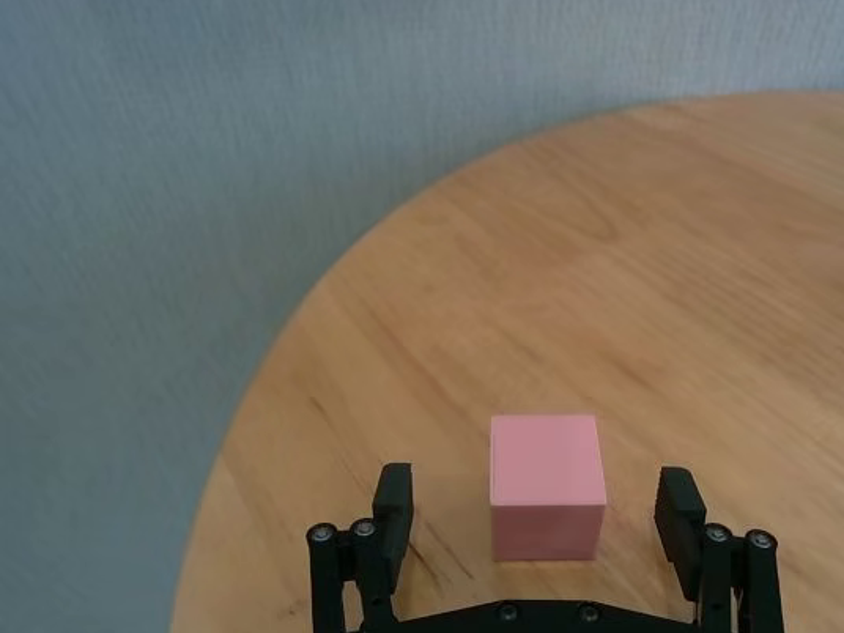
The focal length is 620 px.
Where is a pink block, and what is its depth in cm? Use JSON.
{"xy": [547, 482], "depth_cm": 16.3}
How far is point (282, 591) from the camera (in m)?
0.173
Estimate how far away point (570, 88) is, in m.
0.407
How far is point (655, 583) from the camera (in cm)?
17.4
